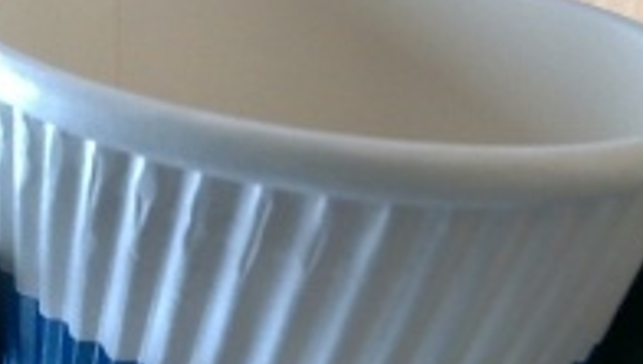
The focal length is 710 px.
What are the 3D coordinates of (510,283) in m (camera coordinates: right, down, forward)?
(0.014, 0.007, 0.056)

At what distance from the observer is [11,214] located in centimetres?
6.0

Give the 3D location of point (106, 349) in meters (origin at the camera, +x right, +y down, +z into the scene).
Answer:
(-0.018, 0.014, 0.060)

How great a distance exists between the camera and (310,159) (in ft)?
0.154

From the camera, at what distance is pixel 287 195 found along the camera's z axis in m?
0.049

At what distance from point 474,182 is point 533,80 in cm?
5.5

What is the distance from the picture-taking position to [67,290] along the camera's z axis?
0.059m

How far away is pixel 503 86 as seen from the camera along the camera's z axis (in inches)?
3.99

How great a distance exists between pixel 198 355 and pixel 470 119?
0.060m

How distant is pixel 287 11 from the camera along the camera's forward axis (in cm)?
10.4

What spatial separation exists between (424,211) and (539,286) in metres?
0.014

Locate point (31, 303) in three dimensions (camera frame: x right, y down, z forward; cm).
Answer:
(-2.7, 1.1, 6.3)

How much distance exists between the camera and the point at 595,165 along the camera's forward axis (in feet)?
0.174

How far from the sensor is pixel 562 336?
0.211 ft

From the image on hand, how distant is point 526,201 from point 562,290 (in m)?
0.012

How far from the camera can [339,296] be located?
54 mm
